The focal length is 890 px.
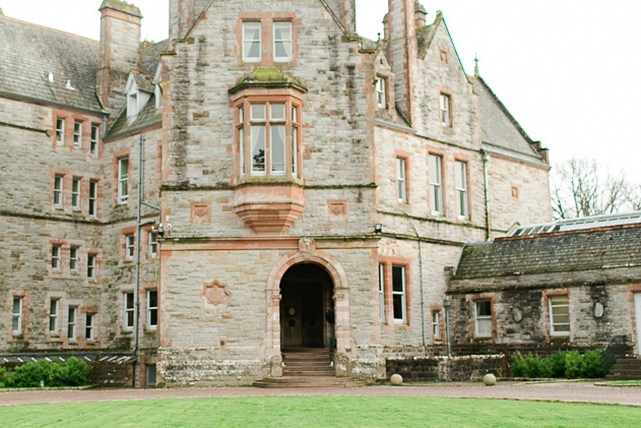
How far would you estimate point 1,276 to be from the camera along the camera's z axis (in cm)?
3778

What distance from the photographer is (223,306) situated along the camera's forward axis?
29.0 metres

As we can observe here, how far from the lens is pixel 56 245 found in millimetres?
40378

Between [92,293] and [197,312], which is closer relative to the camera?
[197,312]

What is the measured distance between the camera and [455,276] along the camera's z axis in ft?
126

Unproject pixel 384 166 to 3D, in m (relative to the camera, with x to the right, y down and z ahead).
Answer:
(2.66, -2.00, 37.33)

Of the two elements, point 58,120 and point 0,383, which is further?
point 58,120

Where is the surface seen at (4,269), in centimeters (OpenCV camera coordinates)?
(-1356, 240, 3787)

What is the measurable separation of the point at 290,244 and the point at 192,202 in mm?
3527

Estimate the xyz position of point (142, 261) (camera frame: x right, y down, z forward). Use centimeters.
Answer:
(-790, 212, 3946)

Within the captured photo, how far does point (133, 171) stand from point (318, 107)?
13487 mm

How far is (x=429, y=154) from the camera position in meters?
40.0

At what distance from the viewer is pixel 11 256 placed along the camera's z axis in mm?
38266

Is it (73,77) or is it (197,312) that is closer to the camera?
(197,312)

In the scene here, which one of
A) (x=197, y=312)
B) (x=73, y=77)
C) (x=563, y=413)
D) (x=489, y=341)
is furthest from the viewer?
(x=73, y=77)

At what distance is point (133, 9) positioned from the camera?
4554cm

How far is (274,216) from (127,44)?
795 inches

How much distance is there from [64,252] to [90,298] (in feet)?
8.36

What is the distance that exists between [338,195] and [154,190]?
12.6 meters

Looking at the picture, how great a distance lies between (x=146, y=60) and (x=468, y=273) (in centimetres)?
2005

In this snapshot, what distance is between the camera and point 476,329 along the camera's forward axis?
37093 mm

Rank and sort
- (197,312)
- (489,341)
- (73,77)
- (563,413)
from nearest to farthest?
(563,413) < (197,312) < (489,341) < (73,77)

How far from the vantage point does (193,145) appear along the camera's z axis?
1178 inches
